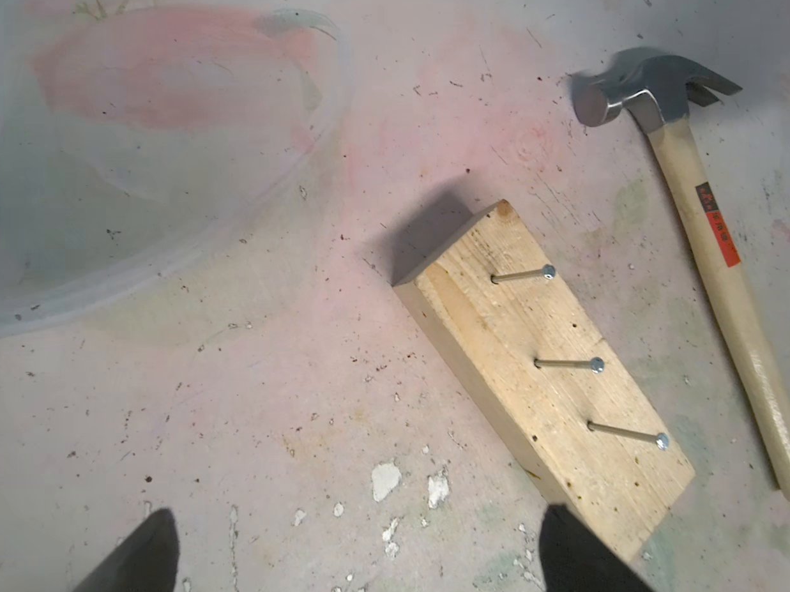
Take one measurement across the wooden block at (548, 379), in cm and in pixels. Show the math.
True span ≈ 20.1 cm
Endpoints: (449, 242), (655, 527)
Apparent span = √((655 - 449)² + (527 - 242)²) = 352 px
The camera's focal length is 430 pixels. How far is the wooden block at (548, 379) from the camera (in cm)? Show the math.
Distance = focal length × true span / apparent span = 430 × 20.1 / 352 = 24.6 cm
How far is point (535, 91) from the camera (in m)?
0.323
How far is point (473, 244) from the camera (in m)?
0.251
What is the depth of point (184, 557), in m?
0.233
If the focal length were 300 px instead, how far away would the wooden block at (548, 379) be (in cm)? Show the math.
Distance = focal length × true span / apparent span = 300 × 20.1 / 352 = 17.1 cm
